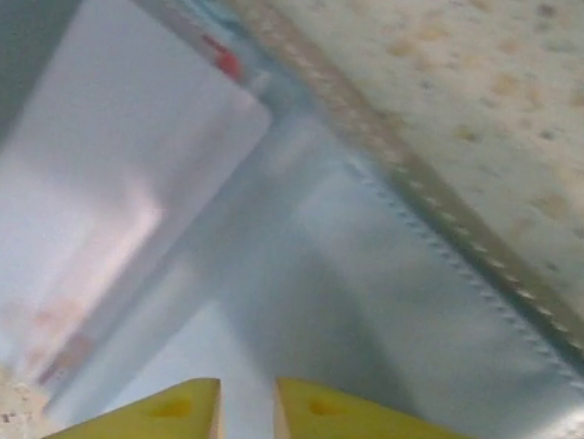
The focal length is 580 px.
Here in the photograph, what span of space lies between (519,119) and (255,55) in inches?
1.57

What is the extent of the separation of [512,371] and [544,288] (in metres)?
0.014

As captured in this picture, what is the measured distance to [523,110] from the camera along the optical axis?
0.087 m

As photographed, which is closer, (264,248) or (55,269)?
(264,248)

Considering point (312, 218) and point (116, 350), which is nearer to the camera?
point (312, 218)

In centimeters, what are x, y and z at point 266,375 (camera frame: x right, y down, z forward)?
(-0.5, 2.8, 10.5)

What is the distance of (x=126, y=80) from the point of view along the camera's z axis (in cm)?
9.6

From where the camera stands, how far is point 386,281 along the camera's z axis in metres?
0.091

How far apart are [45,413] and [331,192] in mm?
96

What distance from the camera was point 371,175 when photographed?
0.285 ft

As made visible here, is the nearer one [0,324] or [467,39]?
[467,39]

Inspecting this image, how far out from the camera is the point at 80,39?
0.320ft

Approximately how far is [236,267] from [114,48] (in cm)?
4.3

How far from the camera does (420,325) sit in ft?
0.305

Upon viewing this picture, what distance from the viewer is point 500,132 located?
88 mm

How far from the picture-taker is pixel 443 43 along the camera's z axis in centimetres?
8.8

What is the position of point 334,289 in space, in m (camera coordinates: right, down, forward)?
(0.007, 0.011, 0.094)

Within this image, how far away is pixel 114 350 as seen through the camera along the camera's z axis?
0.381 ft

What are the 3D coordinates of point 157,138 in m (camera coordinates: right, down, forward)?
(-0.023, -0.014, 0.097)
